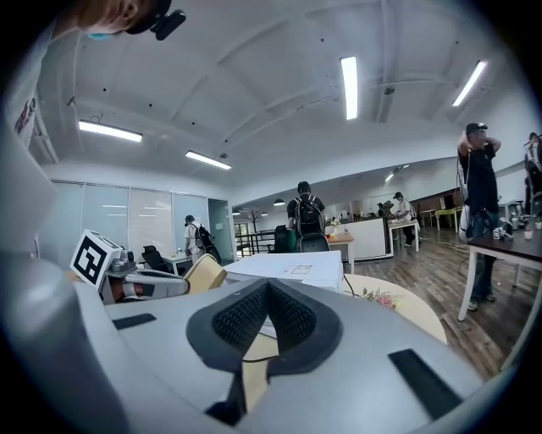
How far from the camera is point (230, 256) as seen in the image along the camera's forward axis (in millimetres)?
4512

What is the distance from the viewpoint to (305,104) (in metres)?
2.40

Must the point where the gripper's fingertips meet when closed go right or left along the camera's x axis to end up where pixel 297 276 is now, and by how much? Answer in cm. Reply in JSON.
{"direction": "right", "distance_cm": 8.3}

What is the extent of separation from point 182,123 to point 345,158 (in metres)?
4.18

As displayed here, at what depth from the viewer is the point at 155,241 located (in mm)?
2528

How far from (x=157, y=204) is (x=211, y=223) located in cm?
235.8

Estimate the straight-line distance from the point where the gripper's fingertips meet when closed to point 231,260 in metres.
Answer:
4.88

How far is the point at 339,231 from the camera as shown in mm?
2905

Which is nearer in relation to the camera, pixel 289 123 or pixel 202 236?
pixel 202 236

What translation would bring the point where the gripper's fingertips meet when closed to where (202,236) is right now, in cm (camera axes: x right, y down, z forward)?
(-129.1, 36.7, 219.8)

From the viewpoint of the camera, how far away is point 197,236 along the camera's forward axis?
224.5 cm

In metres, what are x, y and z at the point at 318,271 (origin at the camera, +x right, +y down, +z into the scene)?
(0.141, 0.161, 0.335)

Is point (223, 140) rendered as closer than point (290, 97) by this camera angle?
No

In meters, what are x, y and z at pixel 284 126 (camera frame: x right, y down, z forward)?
(0.427, -2.468, 3.133)

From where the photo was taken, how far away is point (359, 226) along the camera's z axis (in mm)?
2672

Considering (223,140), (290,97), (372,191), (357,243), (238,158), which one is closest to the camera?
(290,97)

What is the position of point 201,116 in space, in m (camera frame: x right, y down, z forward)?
(-1.574, -2.302, 2.333)

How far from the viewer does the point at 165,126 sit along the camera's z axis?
7.093ft

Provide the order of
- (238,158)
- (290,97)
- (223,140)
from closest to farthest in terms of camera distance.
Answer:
(290,97), (223,140), (238,158)

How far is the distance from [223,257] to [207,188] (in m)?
2.60

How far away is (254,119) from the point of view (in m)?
2.80

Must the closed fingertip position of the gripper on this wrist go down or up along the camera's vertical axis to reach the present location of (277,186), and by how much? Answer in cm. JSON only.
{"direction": "up", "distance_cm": 97.7}

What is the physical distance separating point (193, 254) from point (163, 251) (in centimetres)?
125.0

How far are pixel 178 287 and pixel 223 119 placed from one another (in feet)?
11.83

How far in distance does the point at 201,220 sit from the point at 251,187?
6.676ft

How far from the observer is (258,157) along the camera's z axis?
4.34 m

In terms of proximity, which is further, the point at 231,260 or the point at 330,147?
the point at 231,260
